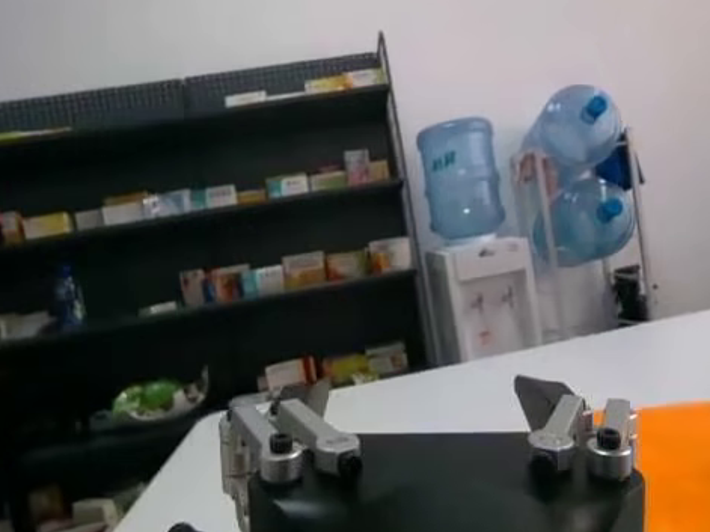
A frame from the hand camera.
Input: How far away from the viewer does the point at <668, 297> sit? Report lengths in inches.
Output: 79.3 in
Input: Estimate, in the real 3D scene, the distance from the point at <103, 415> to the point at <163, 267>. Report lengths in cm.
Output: 54.7 cm
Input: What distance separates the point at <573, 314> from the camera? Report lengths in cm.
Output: 200.6 cm
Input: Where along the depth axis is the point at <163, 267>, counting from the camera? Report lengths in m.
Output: 1.934 m
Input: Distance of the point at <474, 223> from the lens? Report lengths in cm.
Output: 166.5 cm
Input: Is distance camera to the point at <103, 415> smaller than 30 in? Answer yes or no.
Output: No
